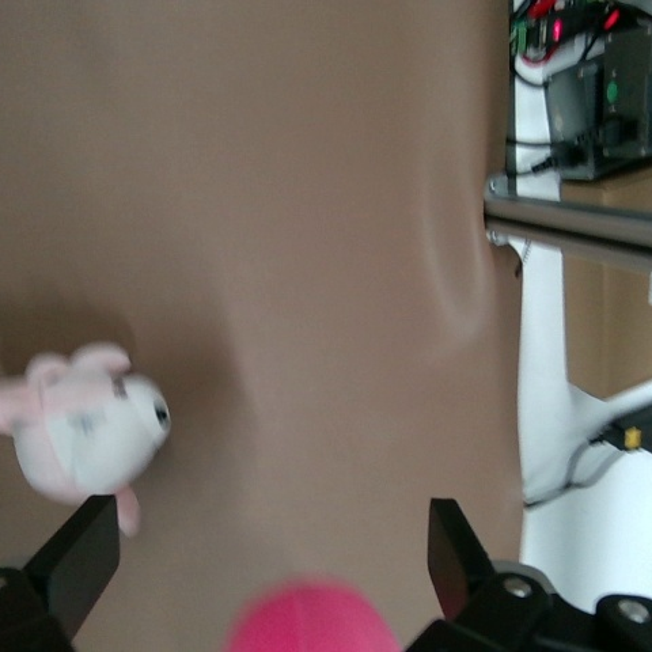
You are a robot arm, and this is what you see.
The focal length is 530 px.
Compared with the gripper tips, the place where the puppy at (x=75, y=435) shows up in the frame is higher.
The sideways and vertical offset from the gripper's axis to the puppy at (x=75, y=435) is 0.17 meters left and 0.04 meters down.
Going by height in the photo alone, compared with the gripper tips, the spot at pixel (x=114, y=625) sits lower.
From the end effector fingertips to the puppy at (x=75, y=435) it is 0.28 meters.
